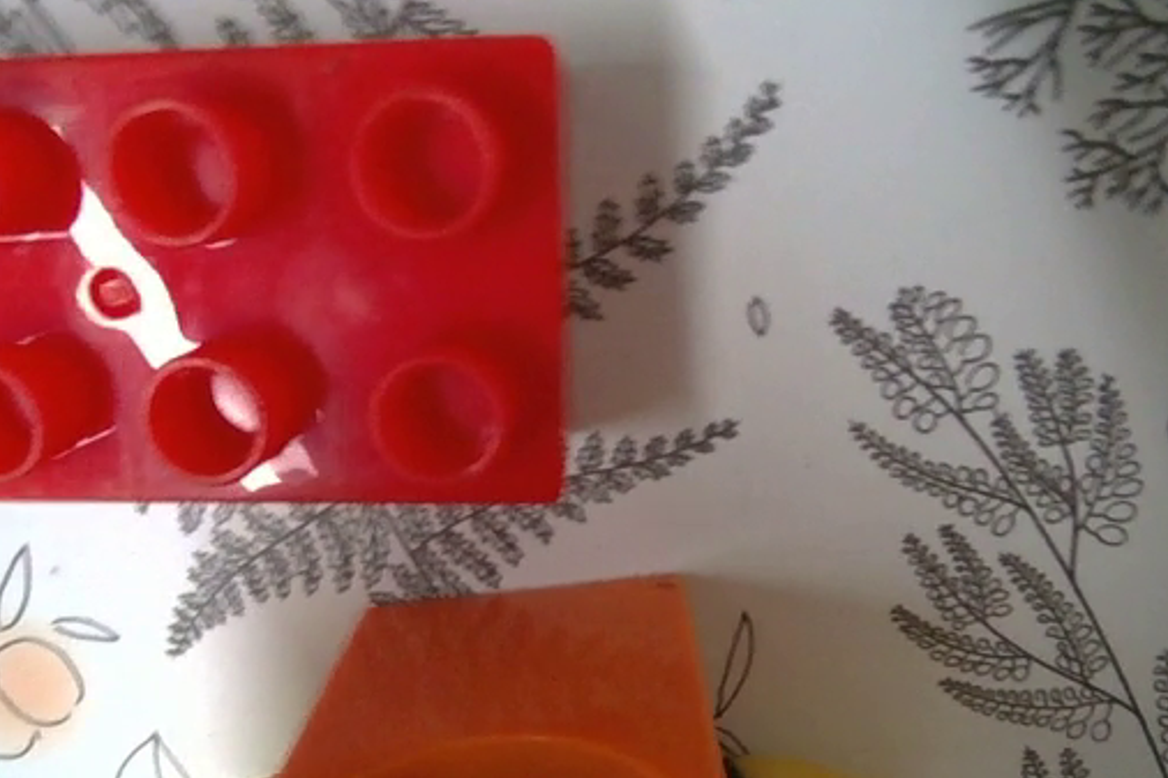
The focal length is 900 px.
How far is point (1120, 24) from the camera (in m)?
0.069
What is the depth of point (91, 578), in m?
0.092
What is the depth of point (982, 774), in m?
0.090
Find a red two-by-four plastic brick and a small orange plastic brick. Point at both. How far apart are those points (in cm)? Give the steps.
Red two-by-four plastic brick: pixel (171, 278), depth ≈ 6.2 cm
Small orange plastic brick: pixel (495, 774), depth ≈ 6.5 cm
Difference across the image ≈ 4.2 cm
Depth difference = 6.5 − 6.2 = 0.3 cm
Distance = √(difference across the image² + depth difference²) = √(4.2² + 0.3²) = 4.2 cm
